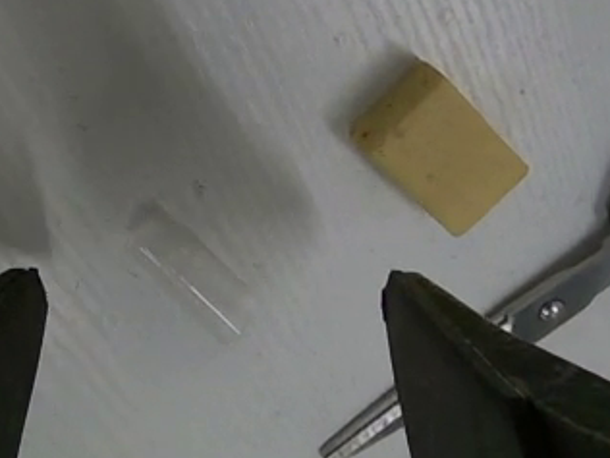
how far away is the yellow eraser at 423,136 from the camera in this shot
No need to be exact. 149 mm.
Is the yellow eraser at 423,136 more than 40 mm wide, edge to edge? No.
what length is the yellow eraser at 423,136
No need to be exact. 33 mm.
